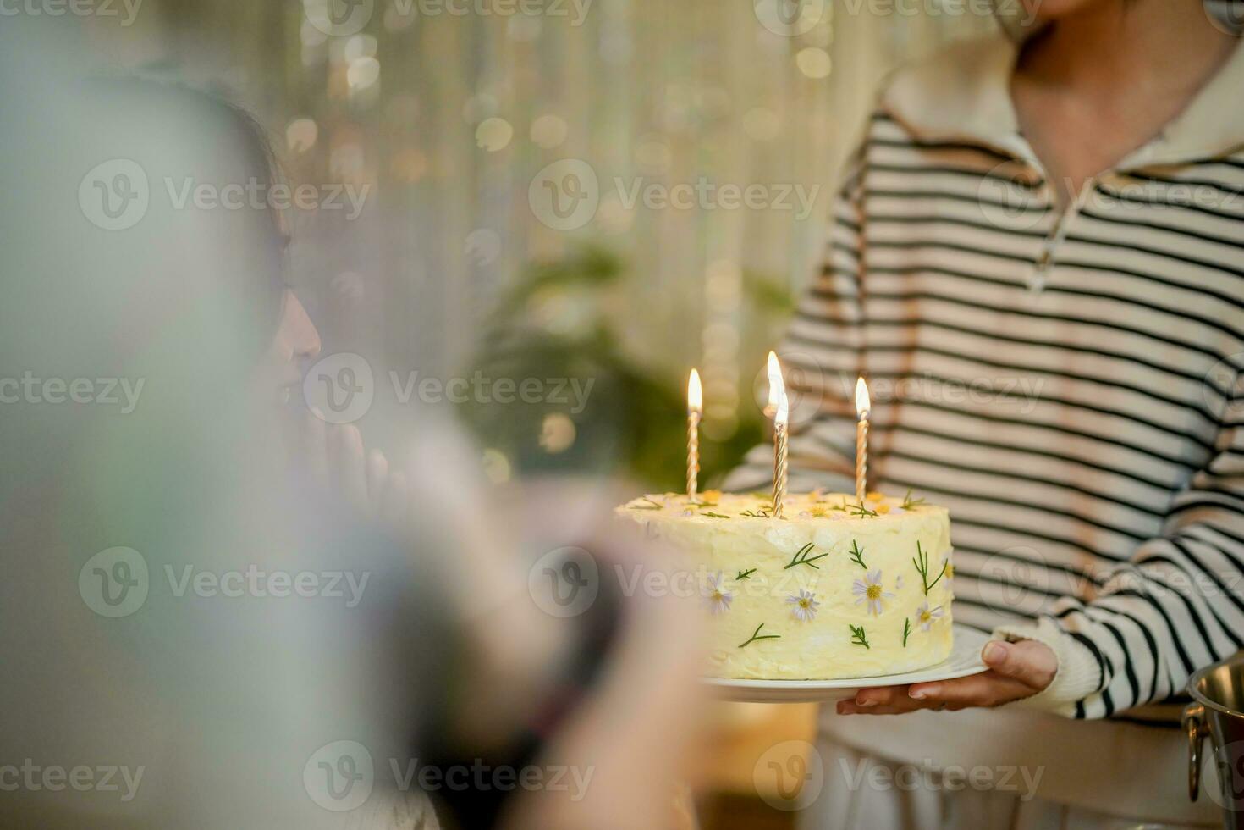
est. length of the white frosted cake located at (812, 580): 218mm.
